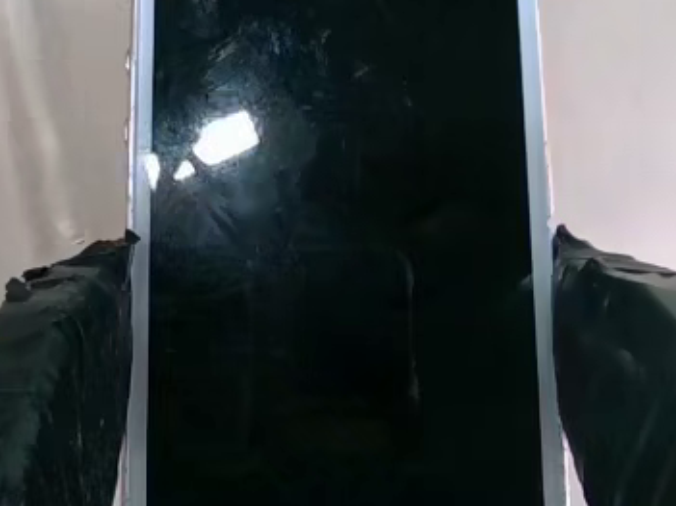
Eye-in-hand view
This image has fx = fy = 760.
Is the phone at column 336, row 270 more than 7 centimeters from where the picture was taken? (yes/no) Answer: yes
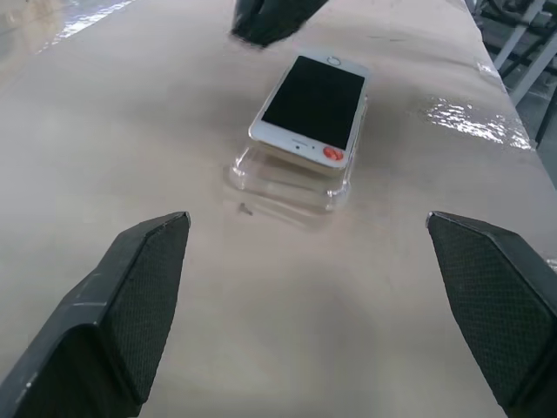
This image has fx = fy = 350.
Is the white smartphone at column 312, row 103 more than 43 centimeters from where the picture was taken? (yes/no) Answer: no
